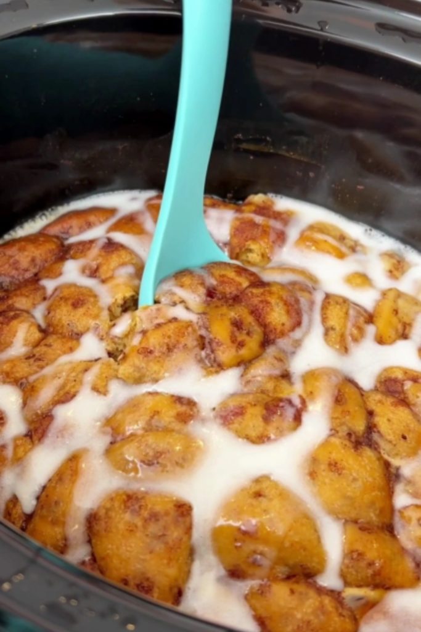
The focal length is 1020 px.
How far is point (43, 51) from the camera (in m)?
0.481
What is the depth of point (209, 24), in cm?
45.7
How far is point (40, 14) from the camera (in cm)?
47.6
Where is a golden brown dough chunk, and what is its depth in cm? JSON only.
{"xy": [143, 543], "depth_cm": 37.7}
